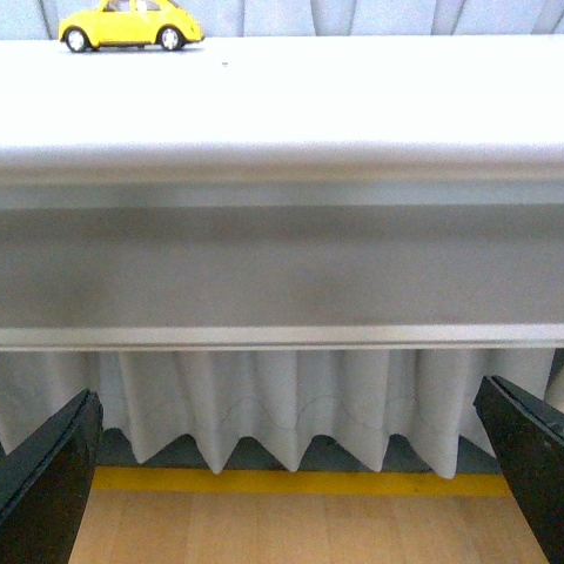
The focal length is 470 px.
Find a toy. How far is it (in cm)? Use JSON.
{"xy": [154, 24], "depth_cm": 45.0}
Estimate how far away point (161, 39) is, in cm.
46.2
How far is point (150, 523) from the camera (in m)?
0.788
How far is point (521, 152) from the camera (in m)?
0.232
